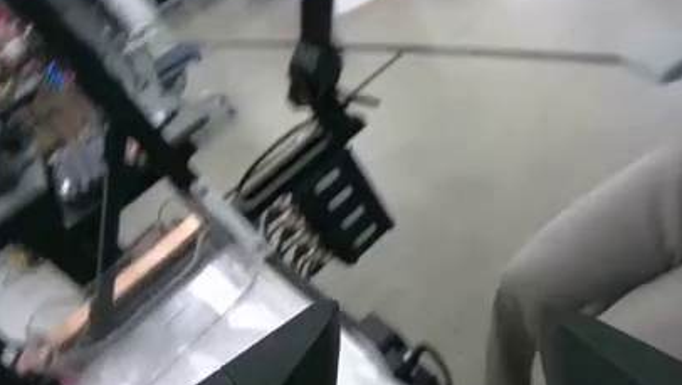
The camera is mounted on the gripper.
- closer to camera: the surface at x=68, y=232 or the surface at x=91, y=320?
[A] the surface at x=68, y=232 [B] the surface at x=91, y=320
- B
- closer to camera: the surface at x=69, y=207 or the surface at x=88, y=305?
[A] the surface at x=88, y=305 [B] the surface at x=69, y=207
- A
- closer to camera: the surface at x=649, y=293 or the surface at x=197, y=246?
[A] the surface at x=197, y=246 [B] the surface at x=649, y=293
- B
